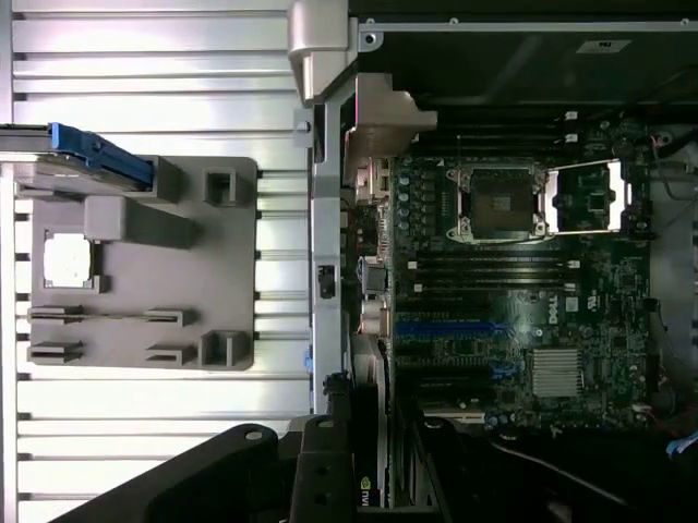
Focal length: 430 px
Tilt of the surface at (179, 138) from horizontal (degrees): 0
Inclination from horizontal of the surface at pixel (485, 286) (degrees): 3
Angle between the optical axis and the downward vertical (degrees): 1
